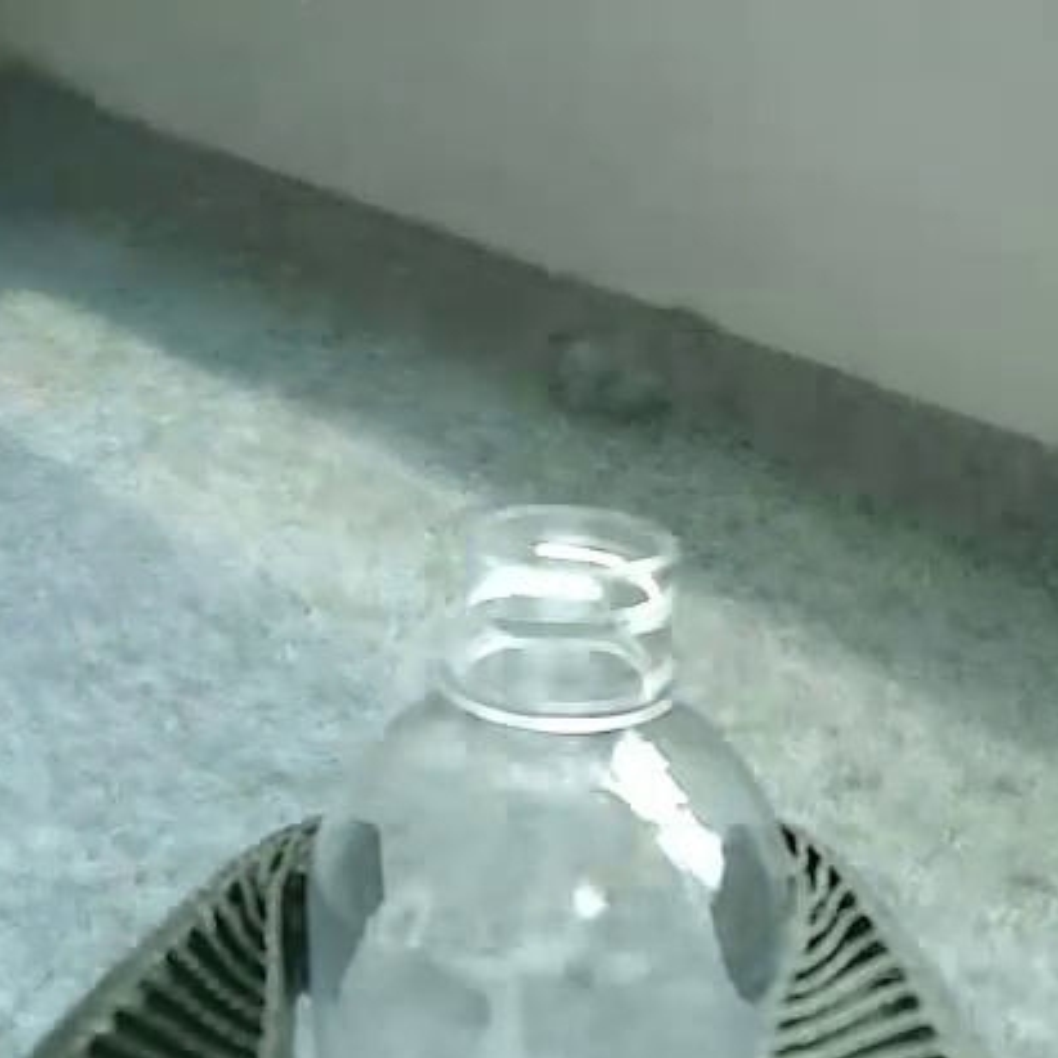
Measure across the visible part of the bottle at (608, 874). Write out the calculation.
Actual span ≈ 4.5 cm
Edges: (312, 868), (781, 878)
Span in pixels = √((781 − 312)² + (878 − 868)²) = 469 px
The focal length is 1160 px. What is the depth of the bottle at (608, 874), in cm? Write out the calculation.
Depth = focal length × actual span / span in pixels = 1160 × 4.5 / 469 = 11.1 cm
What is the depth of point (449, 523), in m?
0.340
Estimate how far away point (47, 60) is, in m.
0.605
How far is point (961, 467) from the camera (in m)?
0.392
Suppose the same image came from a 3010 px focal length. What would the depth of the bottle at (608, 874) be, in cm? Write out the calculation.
Depth = focal length × actual span / span in pixels = 3010 × 4.5 / 469 = 28.9 cm
